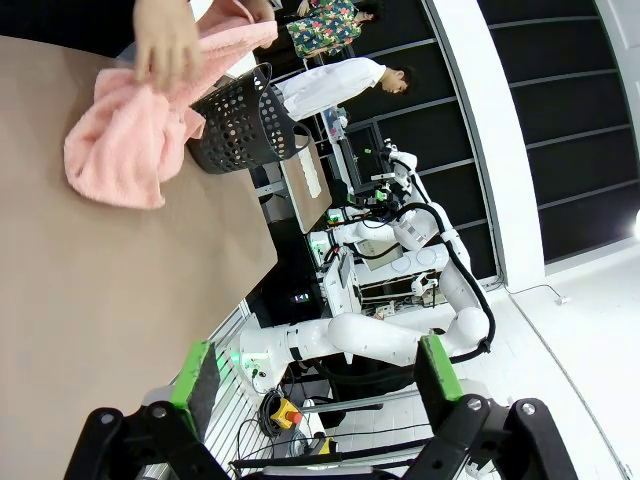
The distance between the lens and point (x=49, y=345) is 34.0 cm.
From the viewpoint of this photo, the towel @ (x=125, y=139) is 47.3 cm away.
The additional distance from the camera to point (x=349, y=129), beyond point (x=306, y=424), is 309.3 cm.
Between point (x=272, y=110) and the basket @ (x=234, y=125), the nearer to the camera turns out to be the basket @ (x=234, y=125).
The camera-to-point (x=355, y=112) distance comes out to 419.2 cm.
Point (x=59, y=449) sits 29.7 cm from the camera.
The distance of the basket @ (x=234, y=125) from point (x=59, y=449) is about 67.6 cm.
